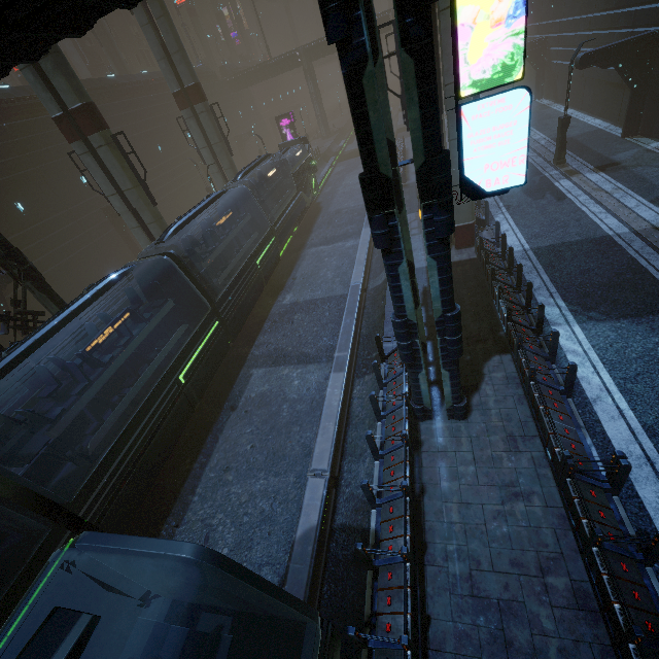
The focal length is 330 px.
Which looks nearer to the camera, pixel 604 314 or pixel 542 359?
pixel 542 359

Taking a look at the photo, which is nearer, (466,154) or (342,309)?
(466,154)

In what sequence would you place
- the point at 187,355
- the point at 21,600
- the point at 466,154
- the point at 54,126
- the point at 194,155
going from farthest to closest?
1. the point at 194,155
2. the point at 54,126
3. the point at 187,355
4. the point at 21,600
5. the point at 466,154

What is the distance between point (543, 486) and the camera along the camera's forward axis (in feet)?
23.5

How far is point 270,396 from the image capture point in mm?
13328

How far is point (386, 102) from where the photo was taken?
22.2 feet

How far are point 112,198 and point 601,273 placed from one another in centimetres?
2224

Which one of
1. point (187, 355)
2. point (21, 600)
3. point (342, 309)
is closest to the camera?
point (21, 600)

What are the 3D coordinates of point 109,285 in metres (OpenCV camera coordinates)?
(-7.16, -1.42, 10.73)

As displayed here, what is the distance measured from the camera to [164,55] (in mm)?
21609

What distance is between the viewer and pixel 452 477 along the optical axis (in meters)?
7.85

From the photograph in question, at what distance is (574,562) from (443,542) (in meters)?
2.29

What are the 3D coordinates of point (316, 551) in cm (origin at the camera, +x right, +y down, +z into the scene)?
(-31, 527, 783)

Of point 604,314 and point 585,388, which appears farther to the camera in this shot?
point 604,314

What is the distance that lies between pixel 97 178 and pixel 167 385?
1266 cm

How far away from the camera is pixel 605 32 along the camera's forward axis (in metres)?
21.6

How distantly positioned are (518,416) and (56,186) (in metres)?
34.1

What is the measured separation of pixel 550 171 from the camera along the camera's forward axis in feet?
63.6

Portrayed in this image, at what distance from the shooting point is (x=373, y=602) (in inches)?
250

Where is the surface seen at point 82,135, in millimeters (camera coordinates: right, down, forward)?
(-11460, -9020, 15312)

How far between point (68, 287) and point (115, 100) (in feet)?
66.0

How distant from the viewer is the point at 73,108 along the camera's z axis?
48.1 ft

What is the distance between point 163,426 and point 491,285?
489 inches
